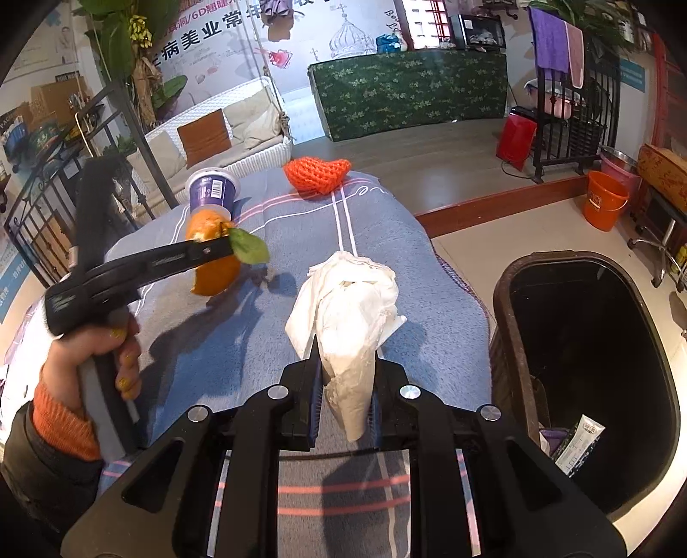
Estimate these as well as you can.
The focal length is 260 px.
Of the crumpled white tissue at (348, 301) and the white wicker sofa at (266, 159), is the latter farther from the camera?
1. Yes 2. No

1

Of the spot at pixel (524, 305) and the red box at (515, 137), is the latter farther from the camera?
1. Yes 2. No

1

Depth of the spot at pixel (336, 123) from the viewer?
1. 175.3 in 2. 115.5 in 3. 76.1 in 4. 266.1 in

3

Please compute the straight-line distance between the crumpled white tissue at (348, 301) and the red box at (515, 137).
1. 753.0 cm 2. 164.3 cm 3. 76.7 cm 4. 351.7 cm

2

